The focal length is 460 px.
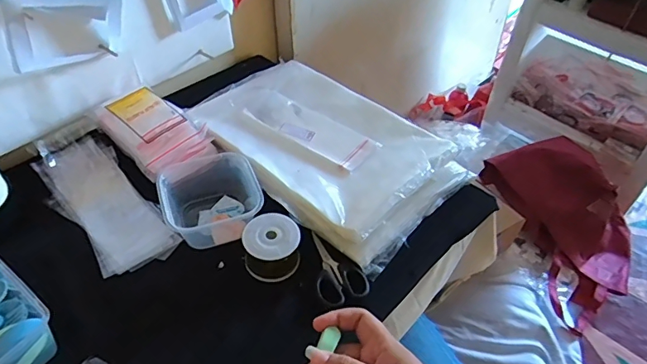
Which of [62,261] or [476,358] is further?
[476,358]

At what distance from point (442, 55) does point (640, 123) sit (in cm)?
78.3

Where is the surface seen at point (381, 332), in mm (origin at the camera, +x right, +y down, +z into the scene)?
(51, 131, 403)

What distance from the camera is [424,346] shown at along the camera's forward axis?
605mm

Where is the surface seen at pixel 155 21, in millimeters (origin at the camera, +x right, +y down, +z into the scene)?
(-259, -247, 714)

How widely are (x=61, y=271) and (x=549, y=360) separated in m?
0.971

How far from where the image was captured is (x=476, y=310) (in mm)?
1027

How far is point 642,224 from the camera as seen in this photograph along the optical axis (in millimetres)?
1400

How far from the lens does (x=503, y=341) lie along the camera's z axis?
1012 mm

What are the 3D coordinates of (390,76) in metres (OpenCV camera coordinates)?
(0.274, -0.434, 1.900)

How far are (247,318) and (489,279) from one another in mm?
699

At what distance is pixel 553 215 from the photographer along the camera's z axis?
1.156 meters

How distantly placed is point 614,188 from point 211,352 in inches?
44.33

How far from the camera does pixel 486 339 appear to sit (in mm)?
1012

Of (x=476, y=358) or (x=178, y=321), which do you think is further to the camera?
(x=476, y=358)

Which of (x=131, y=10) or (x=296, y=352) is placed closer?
(x=296, y=352)

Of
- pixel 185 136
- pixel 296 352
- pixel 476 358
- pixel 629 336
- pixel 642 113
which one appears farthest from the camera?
pixel 642 113

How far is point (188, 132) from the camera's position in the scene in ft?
2.202

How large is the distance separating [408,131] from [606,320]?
822mm

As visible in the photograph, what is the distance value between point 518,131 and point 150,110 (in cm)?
118.8

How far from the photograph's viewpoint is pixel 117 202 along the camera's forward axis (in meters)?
0.626

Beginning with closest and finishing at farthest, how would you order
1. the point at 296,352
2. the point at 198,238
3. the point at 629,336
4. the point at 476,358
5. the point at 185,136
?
the point at 296,352 → the point at 198,238 → the point at 185,136 → the point at 476,358 → the point at 629,336

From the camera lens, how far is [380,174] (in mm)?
640
